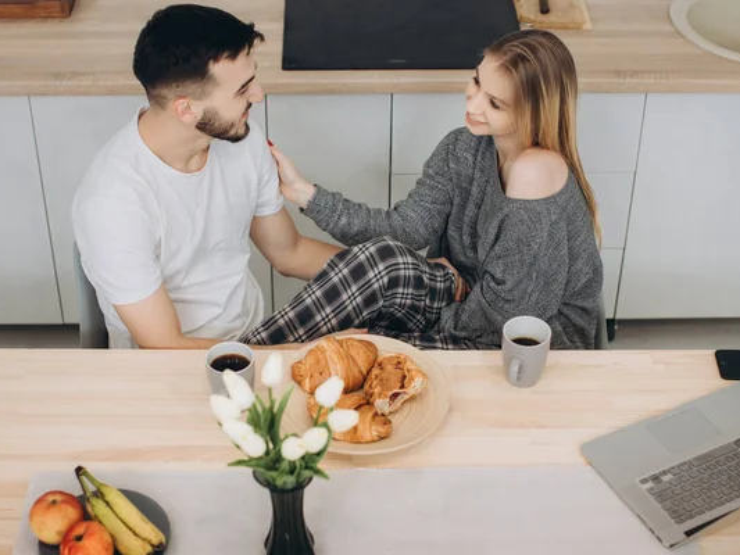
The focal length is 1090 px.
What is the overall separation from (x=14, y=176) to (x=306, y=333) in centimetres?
103

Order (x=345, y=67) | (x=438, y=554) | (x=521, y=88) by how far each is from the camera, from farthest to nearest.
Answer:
(x=345, y=67) > (x=521, y=88) > (x=438, y=554)

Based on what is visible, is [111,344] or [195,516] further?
[111,344]

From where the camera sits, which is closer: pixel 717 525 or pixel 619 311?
pixel 717 525

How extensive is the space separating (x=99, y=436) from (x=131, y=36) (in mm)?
1377

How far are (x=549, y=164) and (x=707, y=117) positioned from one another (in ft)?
2.63

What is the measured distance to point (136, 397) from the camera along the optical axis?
168cm

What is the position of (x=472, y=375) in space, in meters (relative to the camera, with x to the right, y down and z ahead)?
(0.16, 0.15, 1.73)

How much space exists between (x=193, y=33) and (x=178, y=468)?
0.79m

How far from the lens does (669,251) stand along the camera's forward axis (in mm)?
2909

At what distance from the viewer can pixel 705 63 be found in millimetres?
2608

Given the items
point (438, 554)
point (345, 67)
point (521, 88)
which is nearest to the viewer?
point (438, 554)

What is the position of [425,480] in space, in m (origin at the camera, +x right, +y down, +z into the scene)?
(0.08, 0.29, 1.55)

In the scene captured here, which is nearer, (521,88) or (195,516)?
(195,516)

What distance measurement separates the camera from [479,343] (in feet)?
7.04

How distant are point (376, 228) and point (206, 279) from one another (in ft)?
1.25

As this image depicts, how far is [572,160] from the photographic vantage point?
6.85ft

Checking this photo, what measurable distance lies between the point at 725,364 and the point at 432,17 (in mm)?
1379

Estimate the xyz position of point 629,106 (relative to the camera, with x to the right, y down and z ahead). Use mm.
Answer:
(623, -412, 2623)

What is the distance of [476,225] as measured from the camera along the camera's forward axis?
7.36 ft

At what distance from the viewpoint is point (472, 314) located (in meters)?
2.13

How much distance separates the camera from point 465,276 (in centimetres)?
233

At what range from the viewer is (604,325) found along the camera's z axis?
2.07 metres
